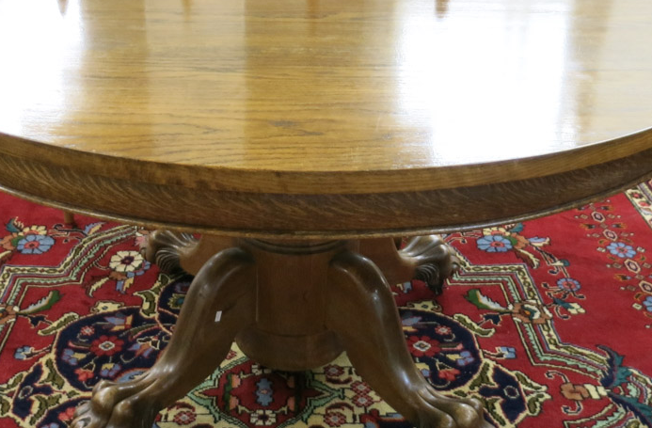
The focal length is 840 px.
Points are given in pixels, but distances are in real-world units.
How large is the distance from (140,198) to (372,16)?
0.53 metres

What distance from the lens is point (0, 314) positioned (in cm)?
173

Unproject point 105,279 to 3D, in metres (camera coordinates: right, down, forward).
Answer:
(-0.49, 0.15, 1.87)

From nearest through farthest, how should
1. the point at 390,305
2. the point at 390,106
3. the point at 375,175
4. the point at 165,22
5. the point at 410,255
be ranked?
the point at 375,175 → the point at 390,106 → the point at 165,22 → the point at 390,305 → the point at 410,255

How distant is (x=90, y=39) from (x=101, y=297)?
0.90m

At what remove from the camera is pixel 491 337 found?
1728mm

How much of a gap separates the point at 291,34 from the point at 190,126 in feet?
1.05

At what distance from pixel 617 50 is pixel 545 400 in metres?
0.75

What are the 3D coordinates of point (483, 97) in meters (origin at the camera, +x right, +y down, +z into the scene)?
(0.17, -0.12, 0.89)

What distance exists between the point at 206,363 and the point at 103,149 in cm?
74

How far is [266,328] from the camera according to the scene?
1.48m

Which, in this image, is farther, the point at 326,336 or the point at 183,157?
the point at 326,336

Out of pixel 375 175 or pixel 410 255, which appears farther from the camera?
pixel 410 255

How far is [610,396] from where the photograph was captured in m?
1.57

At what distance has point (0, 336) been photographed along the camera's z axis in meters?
1.67

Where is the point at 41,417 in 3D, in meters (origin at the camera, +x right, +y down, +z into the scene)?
(-0.50, 0.36, 1.47)

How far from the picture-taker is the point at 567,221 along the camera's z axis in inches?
85.7

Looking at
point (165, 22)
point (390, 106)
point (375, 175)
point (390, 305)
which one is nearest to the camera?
point (375, 175)

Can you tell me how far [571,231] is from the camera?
2.13 meters

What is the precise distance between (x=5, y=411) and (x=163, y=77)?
840 millimetres

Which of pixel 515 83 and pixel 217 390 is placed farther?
pixel 217 390

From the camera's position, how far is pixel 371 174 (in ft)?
2.39

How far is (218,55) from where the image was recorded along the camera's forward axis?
3.26 feet
